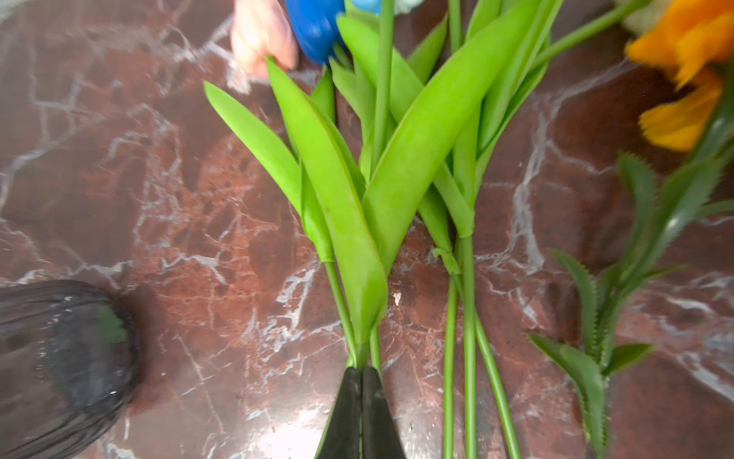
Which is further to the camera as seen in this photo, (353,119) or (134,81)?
(134,81)

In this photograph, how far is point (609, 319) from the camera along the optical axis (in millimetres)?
110

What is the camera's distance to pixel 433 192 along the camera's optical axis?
129mm

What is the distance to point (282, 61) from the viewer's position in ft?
0.49

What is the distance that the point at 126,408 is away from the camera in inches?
7.18

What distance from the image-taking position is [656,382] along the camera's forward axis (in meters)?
0.12

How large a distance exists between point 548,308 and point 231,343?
183mm

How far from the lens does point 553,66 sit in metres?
0.13

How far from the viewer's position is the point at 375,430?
65mm

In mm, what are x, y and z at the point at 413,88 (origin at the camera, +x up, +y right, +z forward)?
(61, 25, 117)

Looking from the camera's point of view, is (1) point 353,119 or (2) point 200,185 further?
(2) point 200,185

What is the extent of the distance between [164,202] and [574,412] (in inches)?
10.48

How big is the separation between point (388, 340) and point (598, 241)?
0.374 feet

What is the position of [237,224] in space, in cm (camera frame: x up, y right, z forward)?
(0.4, -7.8, 16.8)

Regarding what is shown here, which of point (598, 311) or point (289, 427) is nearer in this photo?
point (598, 311)

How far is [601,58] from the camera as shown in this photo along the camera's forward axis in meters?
0.13

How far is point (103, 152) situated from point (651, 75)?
33.9cm
